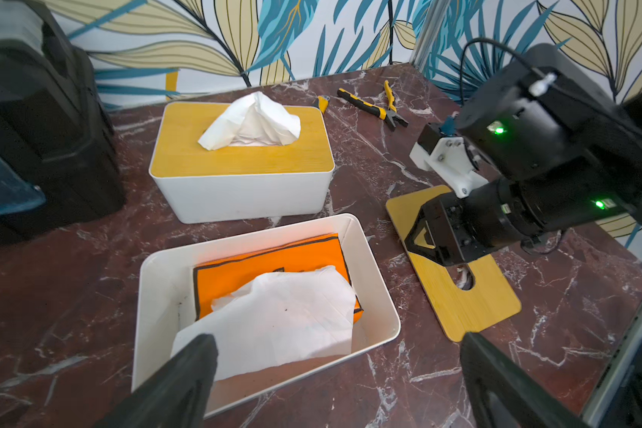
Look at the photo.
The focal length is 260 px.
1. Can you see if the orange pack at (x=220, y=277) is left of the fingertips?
Yep.
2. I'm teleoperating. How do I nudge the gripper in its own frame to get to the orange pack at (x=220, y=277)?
11.3 centimeters left / 8.6 centimeters down / 12.6 centimeters forward.
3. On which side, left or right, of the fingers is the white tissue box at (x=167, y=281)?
Left.
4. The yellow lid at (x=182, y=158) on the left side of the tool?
Yep.
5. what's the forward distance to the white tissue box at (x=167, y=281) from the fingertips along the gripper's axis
About 12.2 centimeters.
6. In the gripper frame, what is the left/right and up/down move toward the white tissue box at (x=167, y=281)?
16.2 centimeters left / 8.7 centimeters down.
